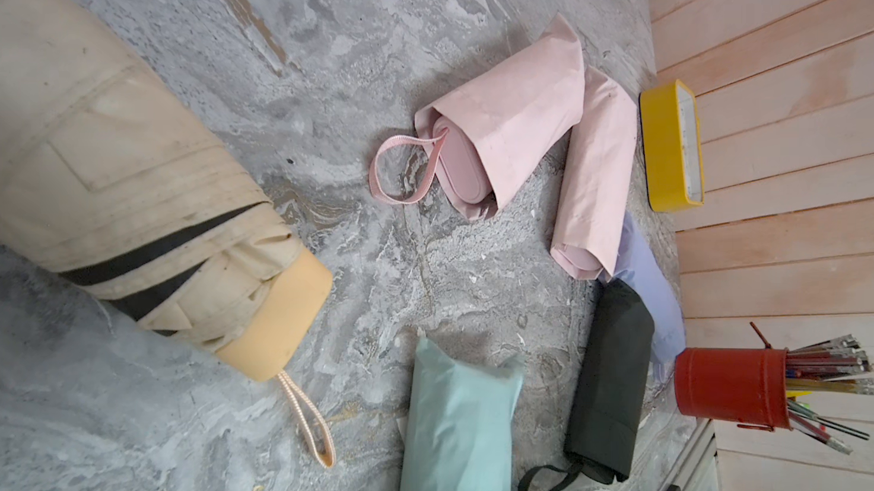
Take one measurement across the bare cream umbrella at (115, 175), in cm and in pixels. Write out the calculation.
True size ≈ 6.0 cm
Opposite edges: (51, 271), (171, 93)
Size in pixels = √((171 − 51)² + (271 − 93)²) = 215 px
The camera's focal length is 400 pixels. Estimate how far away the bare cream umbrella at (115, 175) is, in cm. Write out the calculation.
Depth = focal length × true size / size in pixels = 400 × 6.0 / 215 = 11.2 cm
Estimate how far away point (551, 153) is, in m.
0.35
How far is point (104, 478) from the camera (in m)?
0.14
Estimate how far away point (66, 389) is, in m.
0.13
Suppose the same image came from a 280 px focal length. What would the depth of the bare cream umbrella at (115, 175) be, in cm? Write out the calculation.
Depth = focal length × true size / size in pixels = 280 × 6.0 / 215 = 7.8 cm
